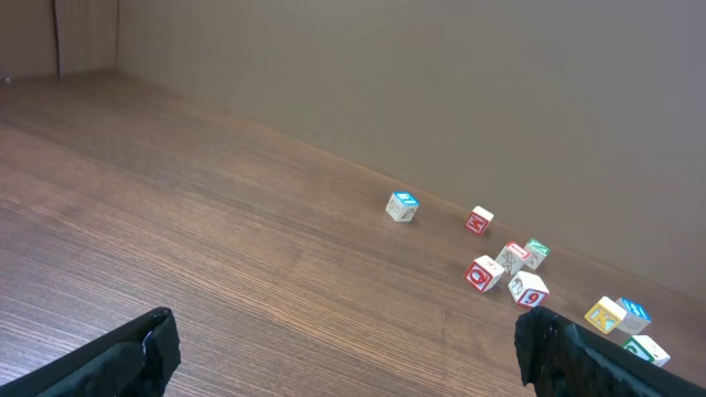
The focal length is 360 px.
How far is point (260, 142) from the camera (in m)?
0.574
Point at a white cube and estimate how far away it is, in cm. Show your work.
Location: (527, 288)
Edge pixels: (515, 301), (539, 277)
Span in pixels = sqrt((539 - 515)**2 + (301 - 277)**2) = 34 px
Actual span ~ 4.3 cm
Distance = focal length * actual span / span in pixels = 360 * 4.3 / 34 = 45.5 cm
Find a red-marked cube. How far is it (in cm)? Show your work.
Location: (483, 274)
Edge pixels: (473, 285), (493, 262)
Span in pixels = sqrt((493 - 473)**2 + (285 - 262)**2) = 30 px
Actual span ~ 3.7 cm
Distance = focal length * actual span / span in pixels = 360 * 3.7 / 30 = 44.4 cm
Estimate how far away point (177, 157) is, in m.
0.458
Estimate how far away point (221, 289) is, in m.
0.304
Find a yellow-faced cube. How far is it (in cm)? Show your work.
Location: (607, 313)
Edge pixels: (595, 325), (616, 304)
Span in pixels = sqrt((616 - 595)**2 + (325 - 304)**2) = 30 px
Actual span ~ 3.7 cm
Distance = focal length * actual span / span in pixels = 360 * 3.7 / 30 = 44.4 cm
